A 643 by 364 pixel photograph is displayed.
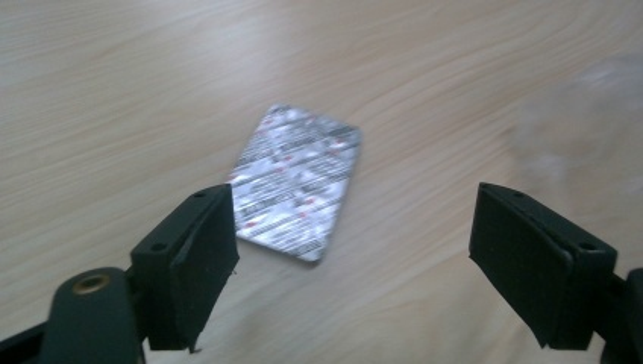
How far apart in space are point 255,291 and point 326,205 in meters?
0.052

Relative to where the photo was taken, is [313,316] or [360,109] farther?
[360,109]

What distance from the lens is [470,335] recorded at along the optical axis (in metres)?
0.147

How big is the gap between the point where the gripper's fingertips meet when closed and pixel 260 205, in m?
0.062

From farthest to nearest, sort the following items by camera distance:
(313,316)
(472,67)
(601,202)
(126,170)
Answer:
(472,67) > (601,202) > (126,170) > (313,316)

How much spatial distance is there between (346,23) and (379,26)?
0.092 feet

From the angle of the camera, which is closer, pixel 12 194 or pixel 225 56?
pixel 12 194

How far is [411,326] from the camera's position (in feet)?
0.482

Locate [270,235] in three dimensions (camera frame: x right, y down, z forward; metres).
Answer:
(-0.024, 0.025, 0.153)

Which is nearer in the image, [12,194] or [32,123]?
[12,194]

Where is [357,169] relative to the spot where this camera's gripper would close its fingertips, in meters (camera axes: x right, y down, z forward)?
(0.011, -0.015, 0.076)

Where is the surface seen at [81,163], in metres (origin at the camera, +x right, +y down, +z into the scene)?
(-0.126, -0.010, 0.172)

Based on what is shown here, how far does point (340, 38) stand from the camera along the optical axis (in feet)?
0.838

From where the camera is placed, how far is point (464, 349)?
0.472 ft

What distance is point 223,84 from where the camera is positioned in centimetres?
21.4

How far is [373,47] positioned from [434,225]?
15.1cm

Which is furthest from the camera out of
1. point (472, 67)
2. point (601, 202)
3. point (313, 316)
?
point (472, 67)

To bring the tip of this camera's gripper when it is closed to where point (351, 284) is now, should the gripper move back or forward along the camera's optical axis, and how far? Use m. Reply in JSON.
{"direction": "forward", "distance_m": 0.040}

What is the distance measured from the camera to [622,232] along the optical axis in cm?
18.6

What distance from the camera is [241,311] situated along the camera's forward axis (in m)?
0.142

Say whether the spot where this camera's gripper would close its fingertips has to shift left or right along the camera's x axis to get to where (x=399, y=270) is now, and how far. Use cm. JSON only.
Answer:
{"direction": "right", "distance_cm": 2.8}

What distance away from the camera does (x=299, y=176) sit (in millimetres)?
171

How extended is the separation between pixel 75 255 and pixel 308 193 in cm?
11.0

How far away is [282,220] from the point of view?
0.517 feet

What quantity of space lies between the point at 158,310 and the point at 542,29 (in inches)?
14.59

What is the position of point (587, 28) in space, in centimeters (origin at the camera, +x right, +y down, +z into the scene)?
(25.2, -14.7, 31.0)

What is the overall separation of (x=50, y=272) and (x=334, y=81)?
0.188m
